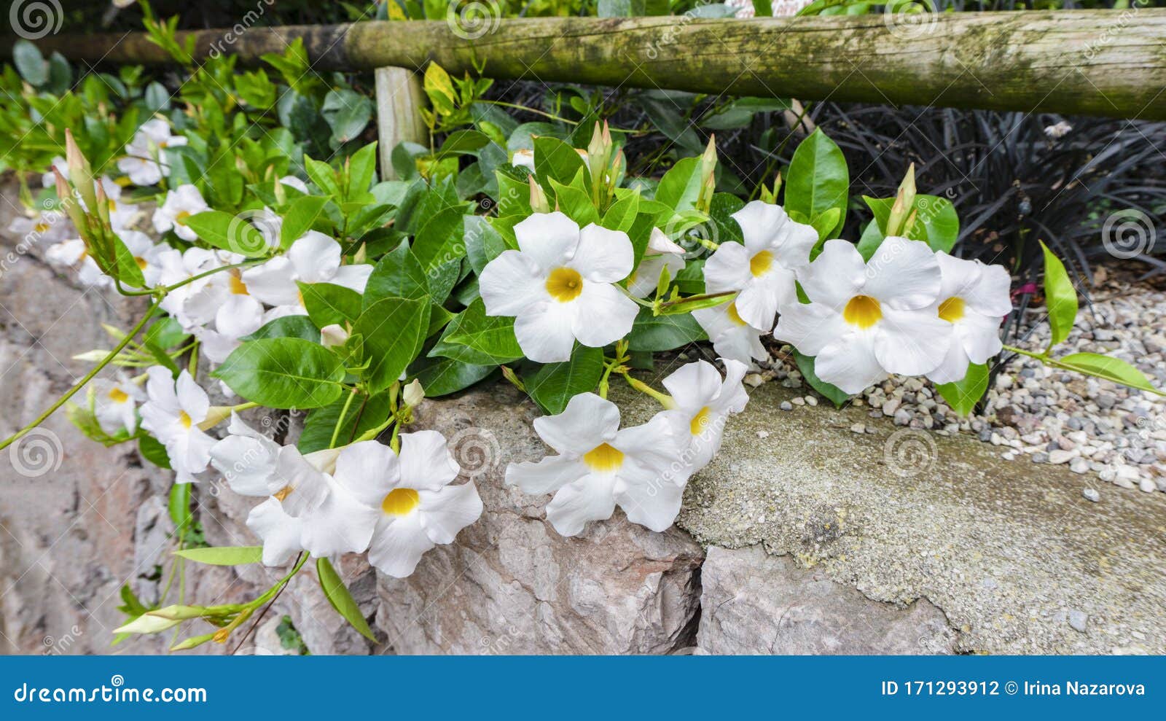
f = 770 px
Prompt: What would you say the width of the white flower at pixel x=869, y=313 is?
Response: 8.5 centimetres.

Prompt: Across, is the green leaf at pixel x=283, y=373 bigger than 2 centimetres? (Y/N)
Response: Y.

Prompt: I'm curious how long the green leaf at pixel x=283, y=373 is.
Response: 6.9 centimetres.

